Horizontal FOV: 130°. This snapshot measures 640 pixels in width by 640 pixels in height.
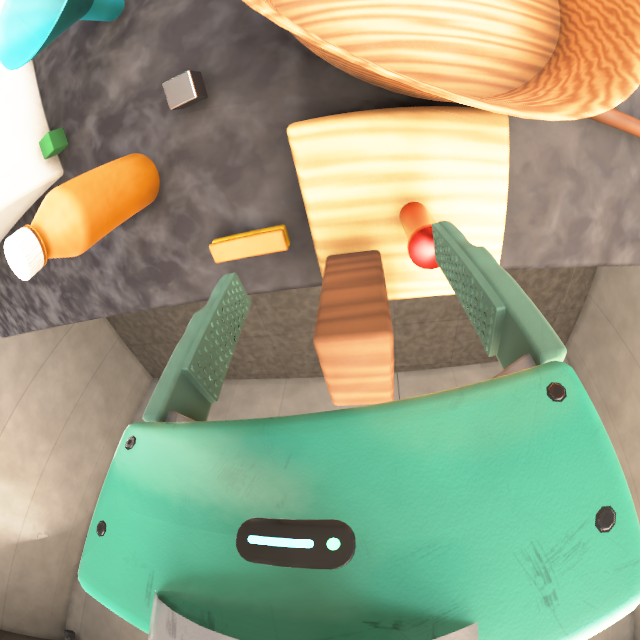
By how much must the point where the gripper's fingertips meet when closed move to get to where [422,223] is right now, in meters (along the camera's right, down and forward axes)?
(0.053, -0.029, 0.010)

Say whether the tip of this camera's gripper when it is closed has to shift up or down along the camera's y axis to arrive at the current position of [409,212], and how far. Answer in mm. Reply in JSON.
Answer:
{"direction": "up", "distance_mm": 43}

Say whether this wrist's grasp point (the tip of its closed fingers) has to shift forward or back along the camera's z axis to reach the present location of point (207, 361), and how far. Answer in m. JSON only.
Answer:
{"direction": "back", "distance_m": 0.036}

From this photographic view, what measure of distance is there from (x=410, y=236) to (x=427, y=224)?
0.040 ft

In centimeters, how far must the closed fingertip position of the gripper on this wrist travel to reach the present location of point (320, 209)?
7.5

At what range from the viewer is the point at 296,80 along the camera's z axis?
16.4 cm

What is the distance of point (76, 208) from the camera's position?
0.13 meters

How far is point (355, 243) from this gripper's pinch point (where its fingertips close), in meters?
0.08

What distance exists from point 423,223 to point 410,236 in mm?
14

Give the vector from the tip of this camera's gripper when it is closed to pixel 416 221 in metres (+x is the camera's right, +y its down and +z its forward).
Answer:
(0.052, -0.032, 0.016)

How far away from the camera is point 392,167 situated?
0.17 m

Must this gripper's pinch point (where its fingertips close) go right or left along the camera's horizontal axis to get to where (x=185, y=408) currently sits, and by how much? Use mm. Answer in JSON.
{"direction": "left", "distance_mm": 57}

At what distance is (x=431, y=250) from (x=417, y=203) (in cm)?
5.5

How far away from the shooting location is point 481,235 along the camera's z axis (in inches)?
7.55

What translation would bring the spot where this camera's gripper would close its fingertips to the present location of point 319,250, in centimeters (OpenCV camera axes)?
(-0.8, -2.6, 7.6)

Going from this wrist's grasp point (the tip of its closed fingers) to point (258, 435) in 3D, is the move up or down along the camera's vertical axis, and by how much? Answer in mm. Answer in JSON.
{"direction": "down", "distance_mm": 51}

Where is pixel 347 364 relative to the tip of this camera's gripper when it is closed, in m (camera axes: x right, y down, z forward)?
(0.008, 0.054, 0.018)

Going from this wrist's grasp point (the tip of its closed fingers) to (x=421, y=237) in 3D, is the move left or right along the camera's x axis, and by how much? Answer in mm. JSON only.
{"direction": "right", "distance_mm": 49}

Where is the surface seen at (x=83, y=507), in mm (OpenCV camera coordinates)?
(-1572, 1246, 1097)

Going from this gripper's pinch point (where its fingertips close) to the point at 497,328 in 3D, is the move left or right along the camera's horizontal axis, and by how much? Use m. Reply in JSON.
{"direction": "right", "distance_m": 0.048}
